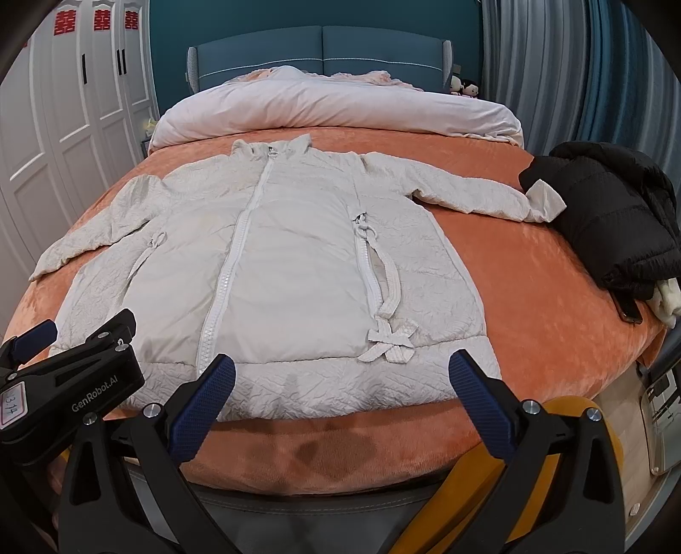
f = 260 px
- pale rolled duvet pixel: (332,107)
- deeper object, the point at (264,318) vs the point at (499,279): the point at (499,279)
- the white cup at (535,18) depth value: no white cup visible
